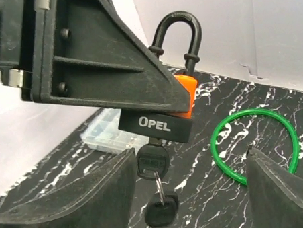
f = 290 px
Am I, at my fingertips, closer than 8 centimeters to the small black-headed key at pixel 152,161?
yep

